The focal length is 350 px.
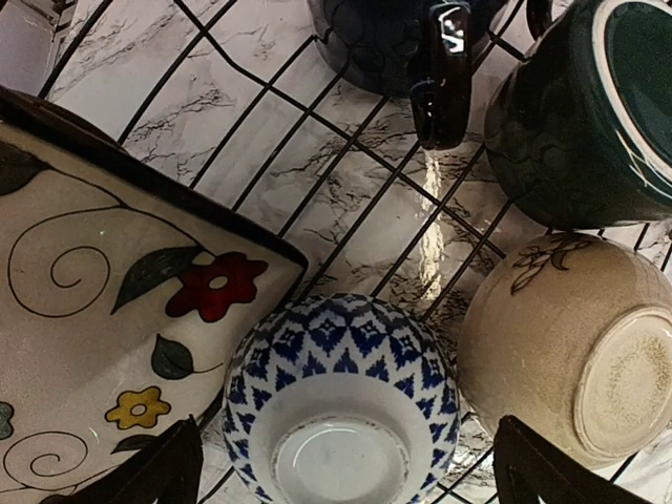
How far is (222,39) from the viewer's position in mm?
189

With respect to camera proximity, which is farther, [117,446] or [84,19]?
[84,19]

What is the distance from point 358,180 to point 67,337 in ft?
0.51

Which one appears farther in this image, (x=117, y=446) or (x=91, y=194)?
(x=117, y=446)

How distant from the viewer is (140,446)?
0.15m

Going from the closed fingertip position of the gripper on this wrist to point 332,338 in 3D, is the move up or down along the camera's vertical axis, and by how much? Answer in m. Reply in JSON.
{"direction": "up", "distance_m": 0.025}

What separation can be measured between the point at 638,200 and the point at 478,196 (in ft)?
0.33

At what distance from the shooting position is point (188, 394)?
15.8 centimetres

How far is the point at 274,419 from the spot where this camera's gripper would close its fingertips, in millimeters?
33

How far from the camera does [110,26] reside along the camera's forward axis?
0.20 meters

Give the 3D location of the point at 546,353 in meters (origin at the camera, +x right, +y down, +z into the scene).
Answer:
(0.069, 0.032, 0.103)

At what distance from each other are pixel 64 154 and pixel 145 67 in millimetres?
185

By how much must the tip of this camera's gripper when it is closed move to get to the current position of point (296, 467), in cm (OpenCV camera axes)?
(-1.7, 2.0, 1.7)

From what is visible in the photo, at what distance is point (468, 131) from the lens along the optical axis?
18.0cm

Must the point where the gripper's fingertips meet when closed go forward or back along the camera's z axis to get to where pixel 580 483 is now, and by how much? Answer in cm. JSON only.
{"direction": "back", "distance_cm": 4.0}

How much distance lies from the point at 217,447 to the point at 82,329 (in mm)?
138

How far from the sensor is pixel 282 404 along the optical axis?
0.12 meters

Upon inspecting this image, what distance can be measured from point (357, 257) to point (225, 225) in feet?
0.29

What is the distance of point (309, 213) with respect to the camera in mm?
188

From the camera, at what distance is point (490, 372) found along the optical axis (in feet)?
0.40

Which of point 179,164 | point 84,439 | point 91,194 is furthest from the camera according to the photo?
point 179,164

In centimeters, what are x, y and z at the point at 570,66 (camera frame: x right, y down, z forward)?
(6.6, -5.5, 7.7)

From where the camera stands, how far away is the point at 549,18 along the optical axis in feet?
0.42

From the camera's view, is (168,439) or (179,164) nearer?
(168,439)

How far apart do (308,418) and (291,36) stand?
8.05 inches

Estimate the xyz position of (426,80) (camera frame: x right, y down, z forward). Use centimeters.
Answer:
(3.5, -7.5, 13.4)

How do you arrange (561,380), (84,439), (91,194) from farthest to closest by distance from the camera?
1. (84,439)
2. (561,380)
3. (91,194)
